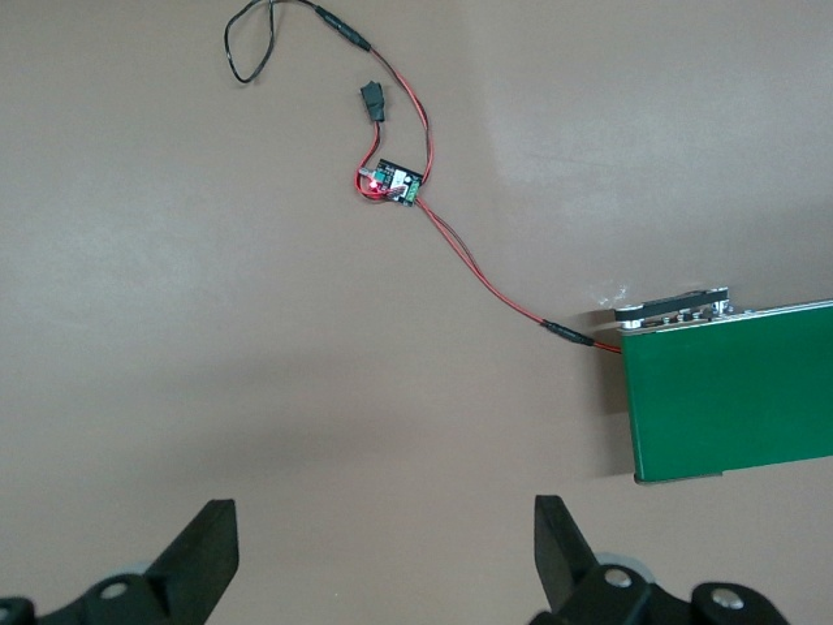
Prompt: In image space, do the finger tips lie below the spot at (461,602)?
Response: no

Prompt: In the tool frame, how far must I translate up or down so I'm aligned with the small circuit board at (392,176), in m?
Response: up 0.177

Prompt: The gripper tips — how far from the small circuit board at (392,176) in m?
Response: 0.418

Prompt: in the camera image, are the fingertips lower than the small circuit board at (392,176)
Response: yes

